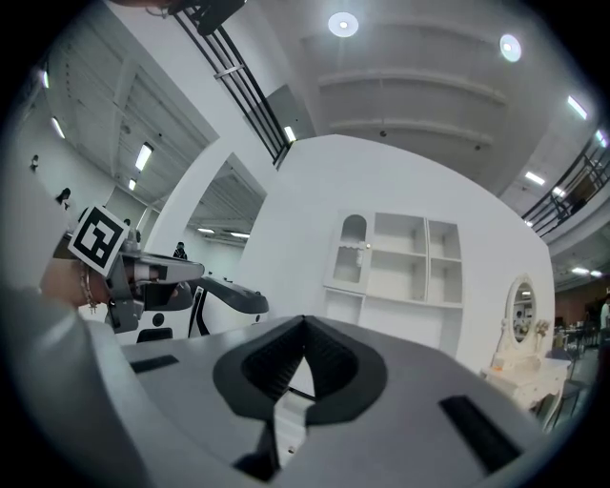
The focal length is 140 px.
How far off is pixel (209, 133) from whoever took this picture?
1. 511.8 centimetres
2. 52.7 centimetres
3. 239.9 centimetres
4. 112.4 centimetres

4.

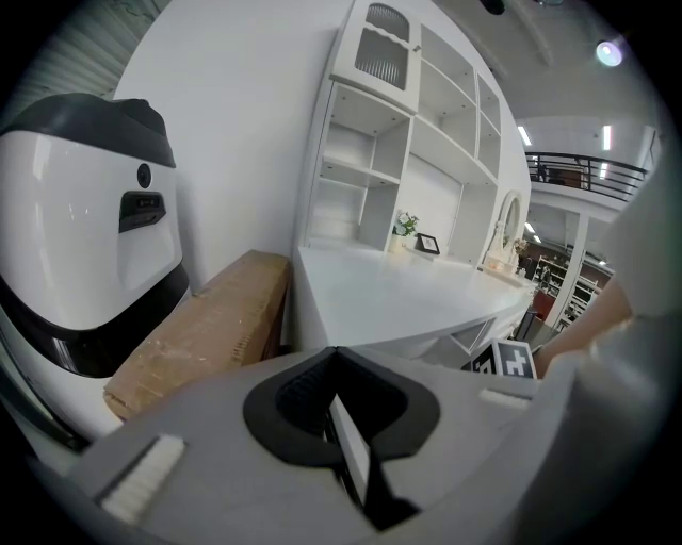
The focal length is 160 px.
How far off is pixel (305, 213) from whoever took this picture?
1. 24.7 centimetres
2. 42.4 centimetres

2.

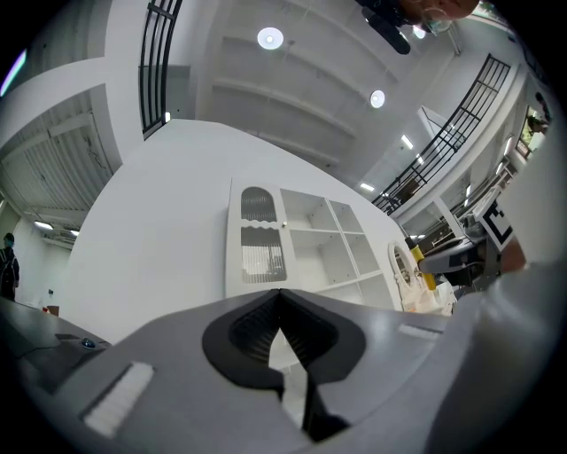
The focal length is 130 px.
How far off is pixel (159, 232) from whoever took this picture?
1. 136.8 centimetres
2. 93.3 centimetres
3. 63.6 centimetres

3.

